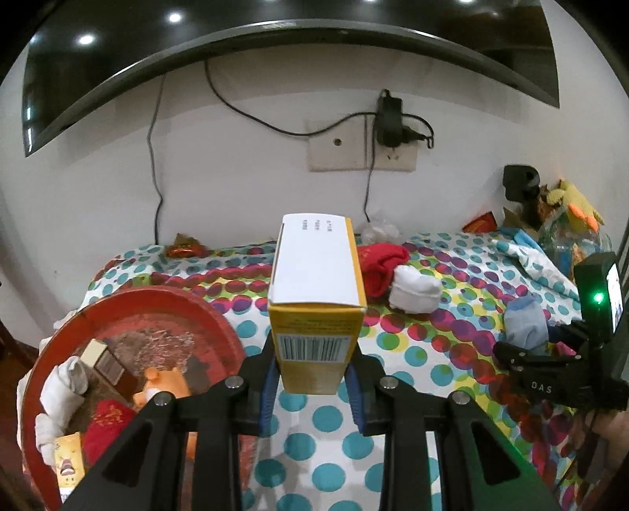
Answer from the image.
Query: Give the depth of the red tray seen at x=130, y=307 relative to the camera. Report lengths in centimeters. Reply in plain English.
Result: Around 25.5 cm.
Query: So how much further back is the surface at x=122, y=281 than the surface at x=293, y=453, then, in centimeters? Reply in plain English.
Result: I'd say 15.0 cm.
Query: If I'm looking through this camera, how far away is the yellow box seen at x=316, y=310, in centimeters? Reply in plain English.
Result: I'd say 6.7 cm.
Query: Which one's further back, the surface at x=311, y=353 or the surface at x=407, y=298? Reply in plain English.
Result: My answer is the surface at x=407, y=298.
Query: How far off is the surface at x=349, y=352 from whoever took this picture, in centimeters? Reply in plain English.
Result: Estimated at 8.2 cm.
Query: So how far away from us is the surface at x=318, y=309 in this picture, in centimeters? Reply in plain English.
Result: Close to 6.7 cm.
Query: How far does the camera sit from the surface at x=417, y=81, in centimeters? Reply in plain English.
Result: It's about 25.4 cm away.
